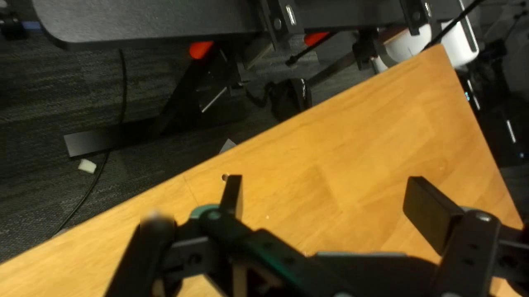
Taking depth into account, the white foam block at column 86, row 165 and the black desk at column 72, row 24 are 75cm apart.
